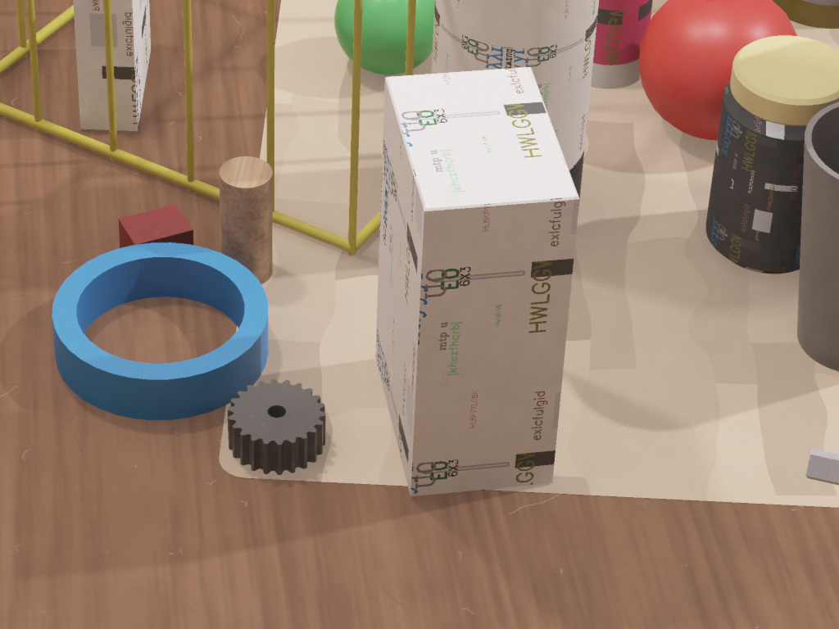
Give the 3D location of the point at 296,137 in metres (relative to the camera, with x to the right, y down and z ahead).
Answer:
(-0.063, -0.090, 1.328)

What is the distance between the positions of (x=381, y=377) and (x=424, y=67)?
25.5cm

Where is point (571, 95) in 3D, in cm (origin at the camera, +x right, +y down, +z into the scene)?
(7.1, -10.2, 121.6)

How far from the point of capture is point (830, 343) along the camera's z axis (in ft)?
3.914

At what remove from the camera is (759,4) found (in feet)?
4.280

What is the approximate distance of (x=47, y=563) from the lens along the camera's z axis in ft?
3.571

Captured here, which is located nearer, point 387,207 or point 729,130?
point 387,207

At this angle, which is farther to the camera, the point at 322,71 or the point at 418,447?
the point at 322,71

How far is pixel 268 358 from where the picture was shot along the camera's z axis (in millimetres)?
1194

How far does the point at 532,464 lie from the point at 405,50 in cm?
30.0

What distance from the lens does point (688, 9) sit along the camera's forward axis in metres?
1.302

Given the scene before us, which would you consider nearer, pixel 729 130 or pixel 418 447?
pixel 418 447

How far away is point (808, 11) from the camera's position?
1420 millimetres

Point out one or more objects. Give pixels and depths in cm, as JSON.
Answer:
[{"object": "box", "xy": [473, 278], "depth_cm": 105.4}, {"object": "cylinder", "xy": [247, 214], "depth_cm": 120.6}]

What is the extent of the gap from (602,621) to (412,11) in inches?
12.32

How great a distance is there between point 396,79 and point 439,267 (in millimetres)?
95

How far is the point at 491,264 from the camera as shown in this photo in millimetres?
1051

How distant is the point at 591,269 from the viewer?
125.4 centimetres
